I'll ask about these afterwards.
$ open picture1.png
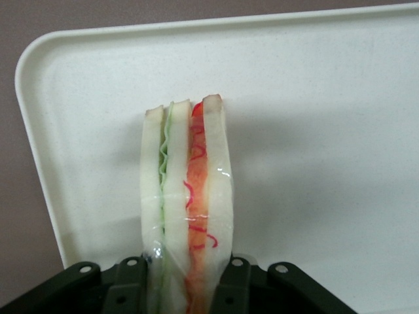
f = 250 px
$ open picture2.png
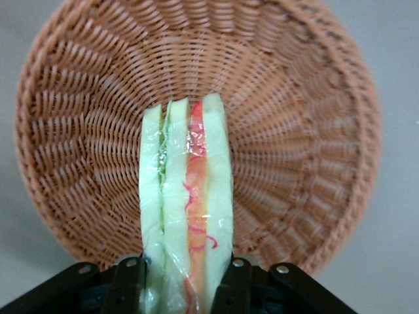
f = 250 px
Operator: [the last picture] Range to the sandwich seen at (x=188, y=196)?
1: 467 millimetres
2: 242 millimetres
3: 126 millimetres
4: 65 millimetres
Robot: 3: 126 millimetres
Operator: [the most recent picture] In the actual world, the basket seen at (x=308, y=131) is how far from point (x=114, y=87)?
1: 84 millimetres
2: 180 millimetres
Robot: 2: 180 millimetres
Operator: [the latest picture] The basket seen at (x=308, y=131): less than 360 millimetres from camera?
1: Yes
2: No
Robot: 1: Yes
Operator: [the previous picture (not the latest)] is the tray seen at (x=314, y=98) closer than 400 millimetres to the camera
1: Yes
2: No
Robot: 1: Yes
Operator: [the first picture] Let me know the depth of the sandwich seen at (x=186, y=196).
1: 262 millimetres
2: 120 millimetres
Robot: 2: 120 millimetres
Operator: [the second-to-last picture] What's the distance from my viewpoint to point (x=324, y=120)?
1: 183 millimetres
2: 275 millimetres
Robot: 1: 183 millimetres
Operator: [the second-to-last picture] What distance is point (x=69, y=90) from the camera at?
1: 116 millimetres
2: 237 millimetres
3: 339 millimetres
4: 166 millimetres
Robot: 4: 166 millimetres
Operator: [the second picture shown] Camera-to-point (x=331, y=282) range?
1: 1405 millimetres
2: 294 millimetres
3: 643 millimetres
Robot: 2: 294 millimetres
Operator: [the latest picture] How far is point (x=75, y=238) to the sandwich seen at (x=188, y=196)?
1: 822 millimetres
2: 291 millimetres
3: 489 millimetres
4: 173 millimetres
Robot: 4: 173 millimetres
